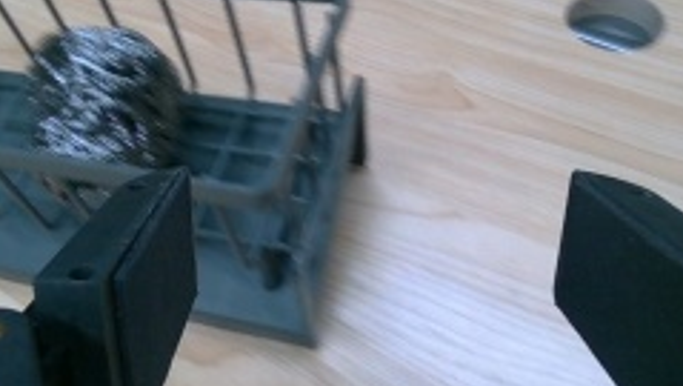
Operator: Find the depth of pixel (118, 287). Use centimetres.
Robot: The camera is 6.9 centimetres from pixel (118, 287).
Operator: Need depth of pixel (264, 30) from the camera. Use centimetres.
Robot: It's roughly 35.6 centimetres from the lens.
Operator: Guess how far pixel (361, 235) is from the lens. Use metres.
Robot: Estimated at 0.270 metres.
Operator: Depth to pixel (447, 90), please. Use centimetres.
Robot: Around 31.3 centimetres.
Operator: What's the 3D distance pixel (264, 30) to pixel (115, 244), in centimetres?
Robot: The distance is about 29.9 centimetres.
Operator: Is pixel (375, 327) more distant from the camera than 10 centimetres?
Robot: yep
